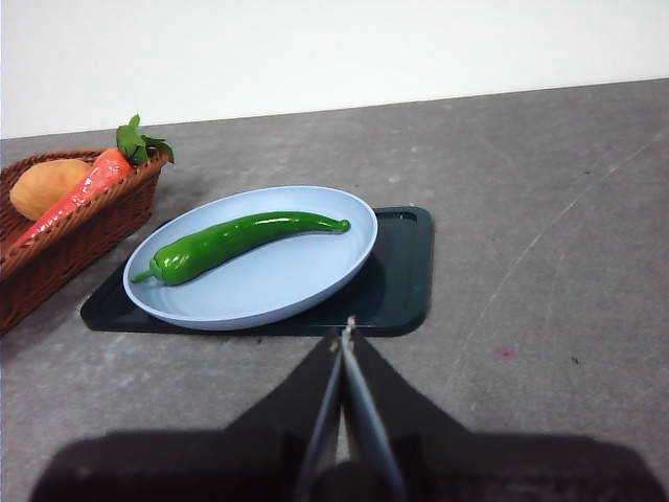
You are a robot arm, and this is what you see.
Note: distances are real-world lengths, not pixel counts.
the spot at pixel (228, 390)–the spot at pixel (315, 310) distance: 80 millimetres
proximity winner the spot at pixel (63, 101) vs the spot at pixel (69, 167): the spot at pixel (69, 167)
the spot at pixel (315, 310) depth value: 333 millimetres
